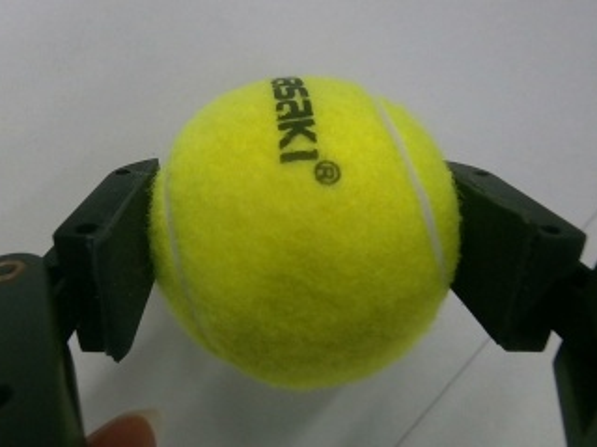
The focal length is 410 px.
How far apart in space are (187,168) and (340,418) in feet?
0.289

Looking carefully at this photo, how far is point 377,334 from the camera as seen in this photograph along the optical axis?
0.079 m

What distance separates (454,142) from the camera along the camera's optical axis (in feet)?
0.500

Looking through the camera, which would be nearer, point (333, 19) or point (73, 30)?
point (73, 30)

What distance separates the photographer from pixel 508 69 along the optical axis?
165 millimetres

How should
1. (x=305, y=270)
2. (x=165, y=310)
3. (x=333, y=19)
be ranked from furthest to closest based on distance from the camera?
(x=333, y=19) > (x=165, y=310) > (x=305, y=270)

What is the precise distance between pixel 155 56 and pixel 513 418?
6.62 inches

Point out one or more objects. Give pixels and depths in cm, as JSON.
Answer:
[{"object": "tennis ball", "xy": [305, 228], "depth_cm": 7.3}]

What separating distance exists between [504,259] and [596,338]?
0.020m

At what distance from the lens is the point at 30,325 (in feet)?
0.192

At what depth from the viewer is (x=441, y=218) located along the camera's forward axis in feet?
0.272

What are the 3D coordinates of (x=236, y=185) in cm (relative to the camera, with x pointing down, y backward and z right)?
(-0.7, -7.6, -1.2)

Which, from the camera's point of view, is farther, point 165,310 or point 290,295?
point 165,310

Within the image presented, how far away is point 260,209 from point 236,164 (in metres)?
0.010

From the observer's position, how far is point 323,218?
0.073 meters

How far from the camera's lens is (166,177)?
8.6 cm

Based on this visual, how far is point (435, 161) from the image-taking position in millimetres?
87

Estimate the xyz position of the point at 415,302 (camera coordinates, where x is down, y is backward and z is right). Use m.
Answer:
(0.015, -0.081, 0.023)
